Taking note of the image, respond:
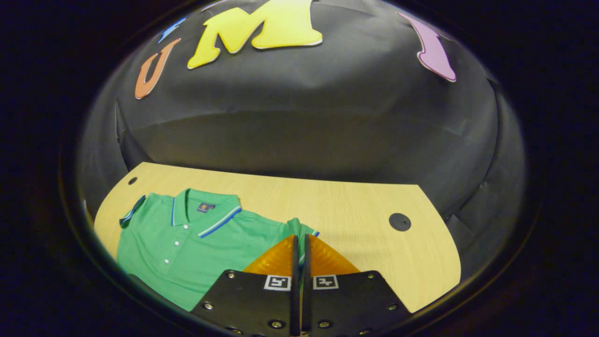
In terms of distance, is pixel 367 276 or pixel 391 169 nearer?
pixel 367 276

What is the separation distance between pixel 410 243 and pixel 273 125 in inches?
14.85

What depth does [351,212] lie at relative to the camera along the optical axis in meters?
0.27

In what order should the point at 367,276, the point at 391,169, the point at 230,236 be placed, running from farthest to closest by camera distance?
the point at 391,169 > the point at 230,236 > the point at 367,276

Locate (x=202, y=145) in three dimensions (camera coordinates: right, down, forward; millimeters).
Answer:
(-265, -84, 340)

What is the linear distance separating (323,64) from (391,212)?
0.36 meters

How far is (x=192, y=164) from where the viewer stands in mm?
384

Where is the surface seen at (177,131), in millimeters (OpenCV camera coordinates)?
(-360, -138, 313)

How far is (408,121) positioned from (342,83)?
6.86 inches

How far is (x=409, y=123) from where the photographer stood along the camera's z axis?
0.827 ft

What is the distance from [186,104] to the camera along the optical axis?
26.7 cm

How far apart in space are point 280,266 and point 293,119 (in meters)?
0.28

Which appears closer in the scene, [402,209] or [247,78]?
[247,78]

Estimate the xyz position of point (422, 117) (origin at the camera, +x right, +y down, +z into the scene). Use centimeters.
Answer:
(27.7, -14.3, 23.4)

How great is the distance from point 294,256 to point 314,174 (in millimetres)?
282

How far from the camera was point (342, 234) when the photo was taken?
22.3 centimetres

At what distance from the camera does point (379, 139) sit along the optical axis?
0.957 ft

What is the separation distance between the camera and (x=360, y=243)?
204 millimetres

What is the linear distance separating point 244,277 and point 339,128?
0.30m

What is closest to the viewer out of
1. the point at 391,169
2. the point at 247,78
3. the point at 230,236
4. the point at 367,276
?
the point at 367,276

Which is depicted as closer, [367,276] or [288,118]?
[367,276]

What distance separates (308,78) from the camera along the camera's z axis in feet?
0.75

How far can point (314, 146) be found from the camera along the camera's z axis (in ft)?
1.06
